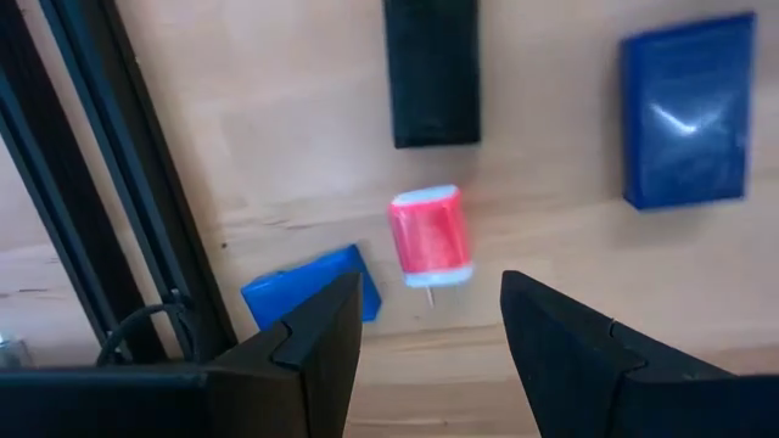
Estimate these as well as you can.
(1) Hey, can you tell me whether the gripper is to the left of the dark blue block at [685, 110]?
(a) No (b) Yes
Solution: (b) Yes
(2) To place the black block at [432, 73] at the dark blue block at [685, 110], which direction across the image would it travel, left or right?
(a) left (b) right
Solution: (b) right
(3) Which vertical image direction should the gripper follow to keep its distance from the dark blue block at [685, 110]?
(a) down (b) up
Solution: (a) down
